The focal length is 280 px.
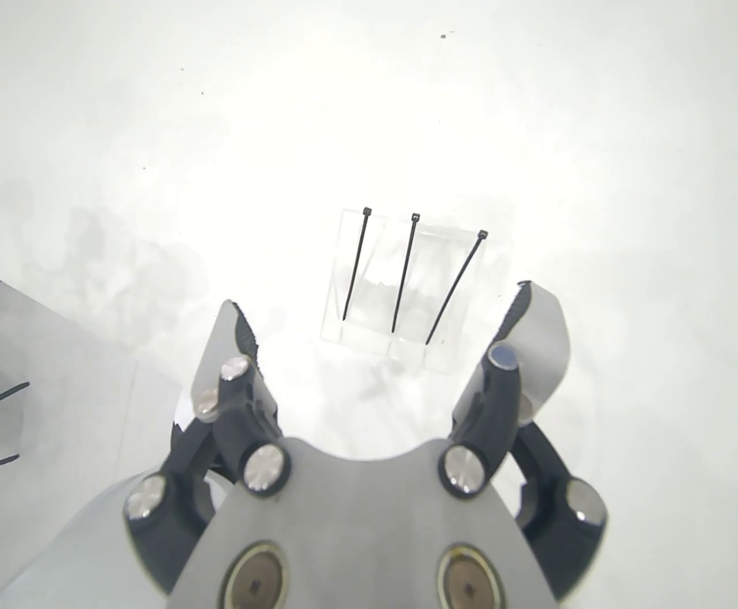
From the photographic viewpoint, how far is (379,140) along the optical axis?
0.642 feet

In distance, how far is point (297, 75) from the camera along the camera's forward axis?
0.200m

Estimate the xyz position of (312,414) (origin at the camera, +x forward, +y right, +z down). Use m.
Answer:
(0.240, -0.057, 0.112)

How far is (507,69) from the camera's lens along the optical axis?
173 mm

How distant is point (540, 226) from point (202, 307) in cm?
29.7

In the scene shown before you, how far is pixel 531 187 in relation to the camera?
181 mm

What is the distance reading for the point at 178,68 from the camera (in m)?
0.218

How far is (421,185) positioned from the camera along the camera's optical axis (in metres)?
0.195

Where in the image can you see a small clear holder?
(462, 300)

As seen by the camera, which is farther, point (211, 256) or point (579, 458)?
point (211, 256)

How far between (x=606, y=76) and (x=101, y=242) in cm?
44.8

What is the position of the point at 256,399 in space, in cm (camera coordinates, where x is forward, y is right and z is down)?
(7.9, -3.6, 3.2)

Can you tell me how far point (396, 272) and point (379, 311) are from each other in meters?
0.035

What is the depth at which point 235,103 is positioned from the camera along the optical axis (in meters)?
0.213

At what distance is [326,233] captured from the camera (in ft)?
0.704

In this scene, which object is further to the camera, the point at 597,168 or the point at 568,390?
the point at 568,390

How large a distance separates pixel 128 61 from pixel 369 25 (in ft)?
0.727

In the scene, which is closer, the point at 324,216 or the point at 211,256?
the point at 324,216
